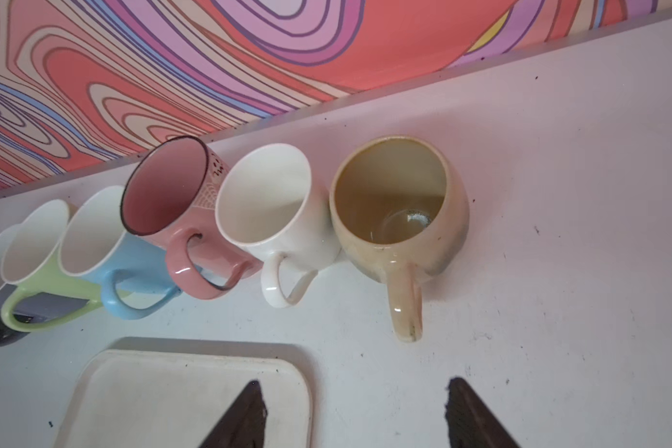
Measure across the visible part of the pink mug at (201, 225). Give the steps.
Physical size ≈ 12.8 cm
Edge pixels: (142, 160), (246, 275)
Apparent size = √((246 − 142)² + (275 − 160)²) = 155 px
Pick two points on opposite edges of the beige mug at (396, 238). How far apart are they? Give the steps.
Physical size ≈ 8.7 cm
Edge pixels: (355, 264), (466, 195)
Apparent size = √((466 − 355)² + (264 − 195)²) = 131 px
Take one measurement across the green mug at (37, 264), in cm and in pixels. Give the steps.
Physical size ≈ 10.8 cm
Edge pixels: (23, 221), (58, 325)
Apparent size = √((58 − 23)² + (325 − 221)²) = 110 px
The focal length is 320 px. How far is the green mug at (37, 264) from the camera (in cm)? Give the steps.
Distance = focal length × physical size ÷ apparent size = 320 × 10.8 ÷ 110 = 31.4 cm
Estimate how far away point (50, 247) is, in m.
0.344
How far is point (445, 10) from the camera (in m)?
0.338
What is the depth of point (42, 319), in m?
0.369
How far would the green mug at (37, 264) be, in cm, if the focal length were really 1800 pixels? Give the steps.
Distance = focal length × physical size ÷ apparent size = 1800 × 10.8 ÷ 110 = 176.7 cm
